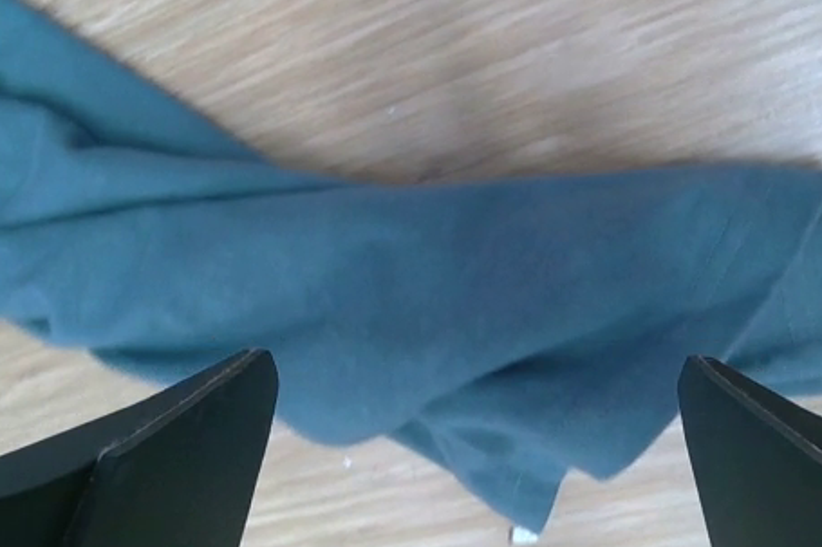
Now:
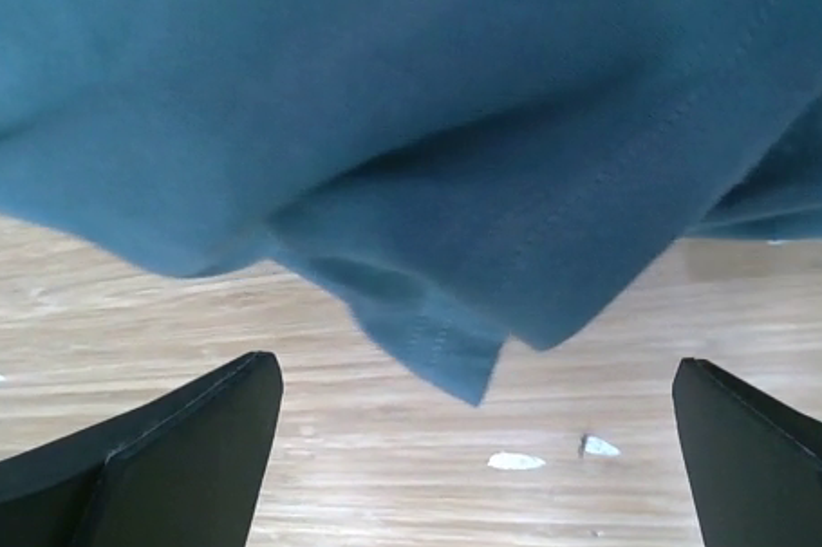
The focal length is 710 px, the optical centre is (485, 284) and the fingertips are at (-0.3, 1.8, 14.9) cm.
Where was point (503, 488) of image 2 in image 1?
out of view
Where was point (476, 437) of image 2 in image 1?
[433, 542]
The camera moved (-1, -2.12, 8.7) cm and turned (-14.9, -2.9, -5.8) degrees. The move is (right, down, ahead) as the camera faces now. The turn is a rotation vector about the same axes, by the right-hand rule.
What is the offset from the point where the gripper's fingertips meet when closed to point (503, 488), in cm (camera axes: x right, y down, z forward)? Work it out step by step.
Match in image 1: out of view, so can't triangulate
Estimated depth ~ 22.6 cm
Right of the camera = (x - centre x) * depth / focal length = (503 - 485) * 22.6 / 710 = 0.6 cm
Down from the camera = (y - centre y) * depth / focal length = (488 - 284) * 22.6 / 710 = 6.5 cm
From the fingertips = (right, down, depth) - fingertips = (0.6, 6.5, 22.6) - (-0.3, 1.8, 14.9) = (0.9, 4.7, 7.7) cm
Would closing now pinch that exact spot? no
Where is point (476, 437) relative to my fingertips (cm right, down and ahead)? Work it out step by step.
Match in image 1: (433, 542)
Lens distortion: small
Without the rotation = (433, 542) rotated by (14.9, 2.9, 5.8) degrees = (456, 342)
Shift in y = 342 - 437 = -95 px
Pixels from centre = 342 - 284 = 58 px
Depth = (focal length * move down - pixels from centre * move ahead) / shift = (710 * (-2.12) - 58 * 8.7) / (-95) = (-1505.2 - 504.6) / (-95) = -2009.8 / (-95) = 21.2 cm
Right of the camera = (x - centre x) * depth / focal length = (476 - 485) * 21.2 / 710 = -0.3 cm
Down from the camera = (y - centre y) * depth / focal length = (437 - 284) * 21.2 / 710 = 4.6 cm
From the fingertips = (right, down, depth) - fingertips = (-0.3, 4.6, 21.2) - (-0.3, 1.8, 14.9) = (0.0, 2.8, 6.3) cm
Would closing now pinch that exact spot? no
